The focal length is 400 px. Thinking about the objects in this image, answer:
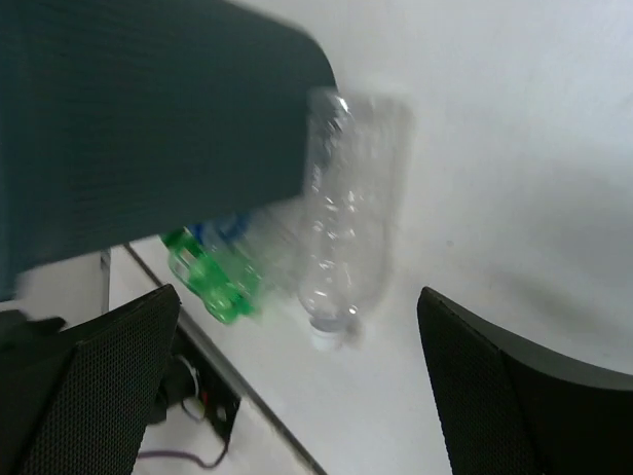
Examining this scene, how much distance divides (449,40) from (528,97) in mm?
67

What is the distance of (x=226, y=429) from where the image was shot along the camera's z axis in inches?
21.82

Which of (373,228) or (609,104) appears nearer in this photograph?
(609,104)

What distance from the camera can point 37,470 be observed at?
2.94 inches

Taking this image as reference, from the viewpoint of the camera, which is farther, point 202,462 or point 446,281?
point 202,462

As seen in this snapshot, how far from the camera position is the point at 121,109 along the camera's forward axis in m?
0.192

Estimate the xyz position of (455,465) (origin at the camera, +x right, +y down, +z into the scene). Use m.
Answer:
(0.038, 0.063, 0.109)

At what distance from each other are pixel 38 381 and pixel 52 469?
2.0 centimetres

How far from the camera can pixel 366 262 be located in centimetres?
35.2

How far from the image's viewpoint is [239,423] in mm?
532

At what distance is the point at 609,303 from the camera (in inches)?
9.26

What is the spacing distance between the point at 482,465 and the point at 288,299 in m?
0.348

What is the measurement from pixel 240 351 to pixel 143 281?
251mm

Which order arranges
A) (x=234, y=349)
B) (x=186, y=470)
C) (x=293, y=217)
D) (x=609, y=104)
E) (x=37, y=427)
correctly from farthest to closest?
(x=186, y=470) → (x=234, y=349) → (x=293, y=217) → (x=609, y=104) → (x=37, y=427)

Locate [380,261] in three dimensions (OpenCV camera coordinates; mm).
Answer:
(54, 21, 342)

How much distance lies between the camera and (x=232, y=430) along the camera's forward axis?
0.547m

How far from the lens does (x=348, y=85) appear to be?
13.16 inches

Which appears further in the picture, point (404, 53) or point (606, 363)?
point (404, 53)

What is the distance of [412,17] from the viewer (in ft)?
0.944

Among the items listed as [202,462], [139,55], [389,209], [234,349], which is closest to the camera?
[139,55]

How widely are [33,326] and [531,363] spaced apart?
1.537 feet

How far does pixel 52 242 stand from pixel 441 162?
24.8 centimetres

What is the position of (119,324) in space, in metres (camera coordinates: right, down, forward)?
(-0.051, 0.023, 0.103)
